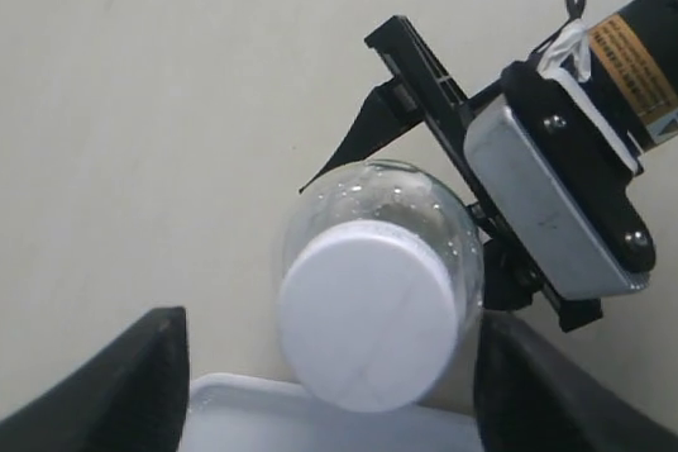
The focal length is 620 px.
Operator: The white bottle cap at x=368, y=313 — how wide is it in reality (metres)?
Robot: 0.040
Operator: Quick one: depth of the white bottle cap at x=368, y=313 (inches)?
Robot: 5.5
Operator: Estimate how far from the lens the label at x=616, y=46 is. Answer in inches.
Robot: 9.9
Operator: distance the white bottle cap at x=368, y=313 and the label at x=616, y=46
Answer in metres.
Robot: 0.177
